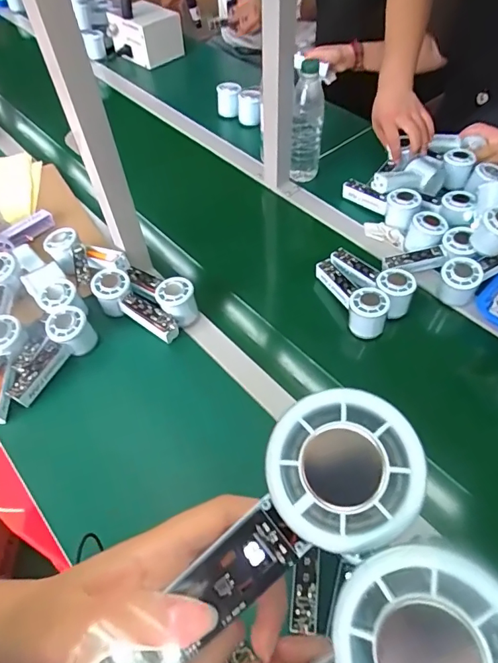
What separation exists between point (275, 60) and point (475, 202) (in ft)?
1.360

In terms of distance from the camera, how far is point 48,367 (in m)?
0.638

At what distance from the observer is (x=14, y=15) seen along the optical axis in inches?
57.95

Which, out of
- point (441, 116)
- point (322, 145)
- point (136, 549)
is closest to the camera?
point (136, 549)

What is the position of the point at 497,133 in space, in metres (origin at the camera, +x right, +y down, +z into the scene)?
(0.478, -0.381, 0.861)

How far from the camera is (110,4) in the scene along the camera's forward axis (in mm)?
1367

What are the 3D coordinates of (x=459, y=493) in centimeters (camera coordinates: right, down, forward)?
(39.1, 30.2, 82.9)

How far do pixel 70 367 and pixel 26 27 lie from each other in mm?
1422

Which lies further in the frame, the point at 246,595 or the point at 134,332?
the point at 134,332

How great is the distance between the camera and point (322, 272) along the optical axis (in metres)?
0.733

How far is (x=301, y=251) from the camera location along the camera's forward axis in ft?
3.409

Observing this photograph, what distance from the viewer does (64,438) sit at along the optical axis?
0.653 meters

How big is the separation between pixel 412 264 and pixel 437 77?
2.208 feet

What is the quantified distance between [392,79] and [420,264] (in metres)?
0.393

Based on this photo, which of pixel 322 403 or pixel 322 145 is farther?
pixel 322 145

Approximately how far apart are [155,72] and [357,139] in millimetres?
699

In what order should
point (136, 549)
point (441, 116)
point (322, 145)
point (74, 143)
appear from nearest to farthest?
1. point (136, 549)
2. point (74, 143)
3. point (322, 145)
4. point (441, 116)

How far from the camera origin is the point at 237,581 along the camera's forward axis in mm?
174

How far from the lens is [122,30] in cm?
119.4

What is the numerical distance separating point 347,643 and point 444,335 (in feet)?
2.273

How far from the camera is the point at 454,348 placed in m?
0.761

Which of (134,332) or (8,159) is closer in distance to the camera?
(134,332)

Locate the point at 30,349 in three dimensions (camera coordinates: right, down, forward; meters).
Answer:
(-0.315, 0.025, 0.646)
